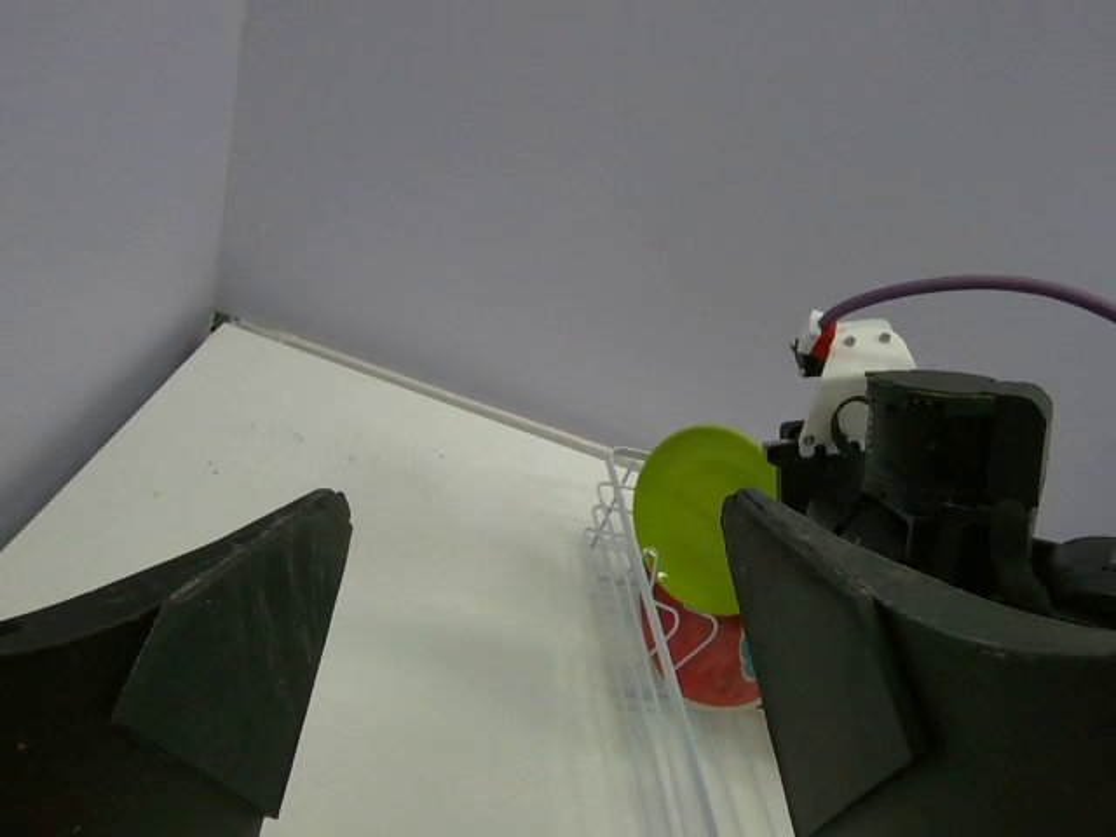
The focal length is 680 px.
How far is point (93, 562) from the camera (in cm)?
46.1
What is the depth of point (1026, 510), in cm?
27.2
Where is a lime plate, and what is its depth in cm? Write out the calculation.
Position in the image: (700, 466)
Endpoints: (672, 595), (725, 427)
Apparent span = √((725 − 672)² + (595 − 427)²) = 176 px
Physical span ≈ 14.2 cm
Distance = focal length × physical span ÷ apparent span = 680 × 14.2 ÷ 176 = 54.9 cm
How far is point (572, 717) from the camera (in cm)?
52.0
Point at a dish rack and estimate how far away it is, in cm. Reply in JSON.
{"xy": [707, 776], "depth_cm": 52.7}
